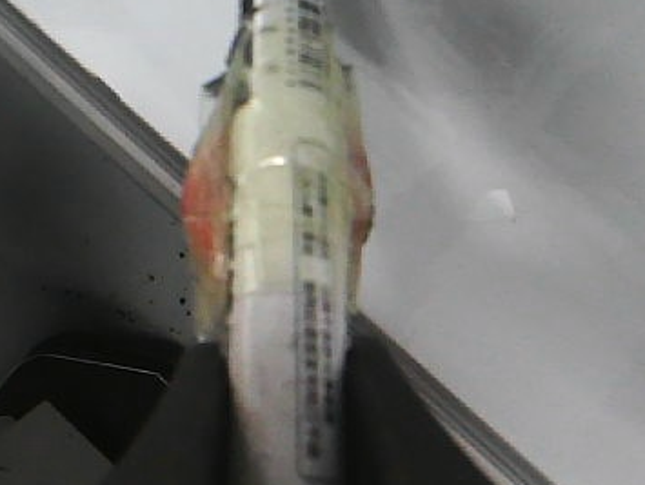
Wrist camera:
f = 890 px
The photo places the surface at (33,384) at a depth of 95 cm.
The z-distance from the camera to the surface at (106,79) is 23 cm.
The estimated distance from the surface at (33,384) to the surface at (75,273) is 19 cm.
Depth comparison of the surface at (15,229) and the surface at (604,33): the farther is the surface at (15,229).
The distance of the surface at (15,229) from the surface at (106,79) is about 96 cm.
